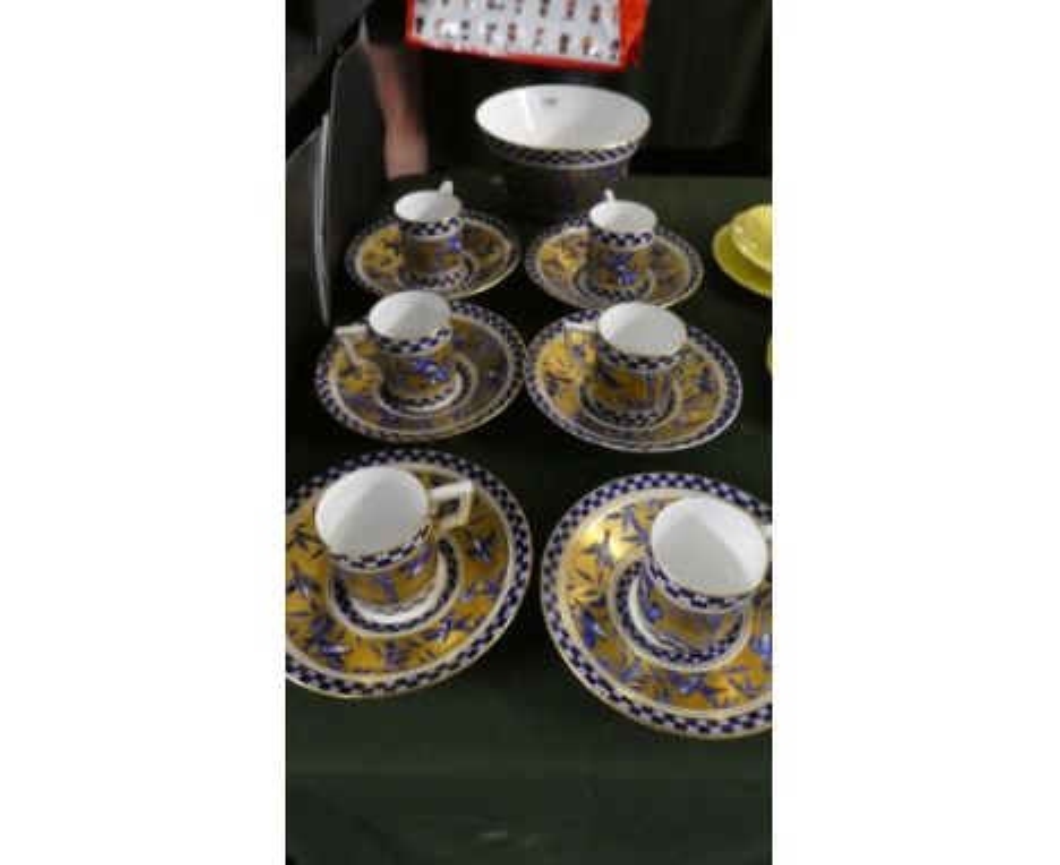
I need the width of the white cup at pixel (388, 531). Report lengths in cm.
8.5
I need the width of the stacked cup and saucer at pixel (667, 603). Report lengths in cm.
14.5
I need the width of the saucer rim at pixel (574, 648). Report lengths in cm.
13.0
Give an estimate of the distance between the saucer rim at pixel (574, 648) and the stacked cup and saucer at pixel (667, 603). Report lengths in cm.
5.2
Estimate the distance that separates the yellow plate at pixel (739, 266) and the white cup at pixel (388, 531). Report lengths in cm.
35.3
